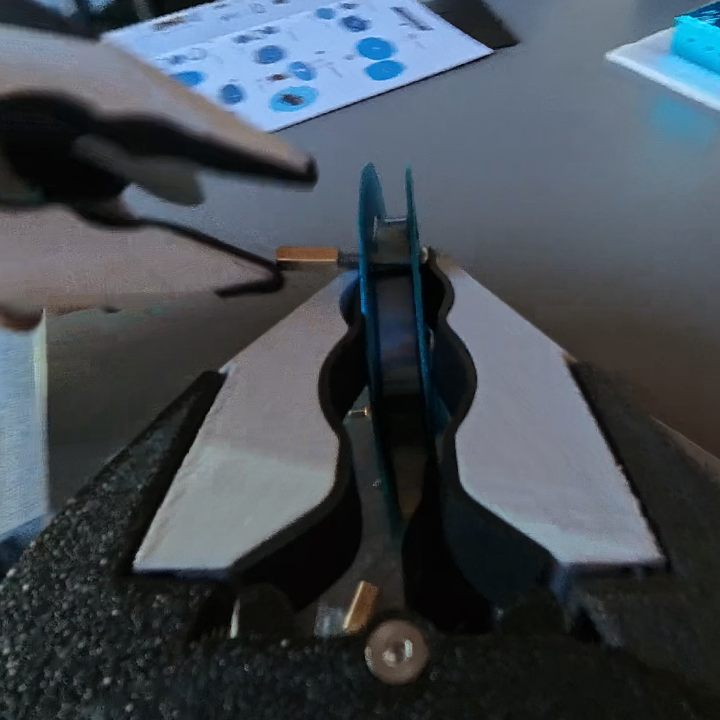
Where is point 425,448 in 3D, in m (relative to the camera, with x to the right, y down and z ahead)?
(0.016, 0.019, 0.117)

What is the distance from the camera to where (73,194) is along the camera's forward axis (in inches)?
6.59

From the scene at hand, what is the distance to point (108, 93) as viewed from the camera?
0.426 ft

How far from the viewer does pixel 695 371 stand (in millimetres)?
211

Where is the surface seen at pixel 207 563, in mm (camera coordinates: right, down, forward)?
(-18, 24, 68)

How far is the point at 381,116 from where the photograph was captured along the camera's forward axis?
0.38 m

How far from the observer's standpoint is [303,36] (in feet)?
1.55

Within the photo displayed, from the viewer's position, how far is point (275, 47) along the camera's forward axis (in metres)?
0.47

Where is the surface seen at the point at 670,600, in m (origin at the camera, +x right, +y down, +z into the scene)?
(0.036, 0.027, 0.059)

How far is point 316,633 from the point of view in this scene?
18.7 cm

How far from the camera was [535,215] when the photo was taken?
285 millimetres

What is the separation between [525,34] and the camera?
1.374 feet
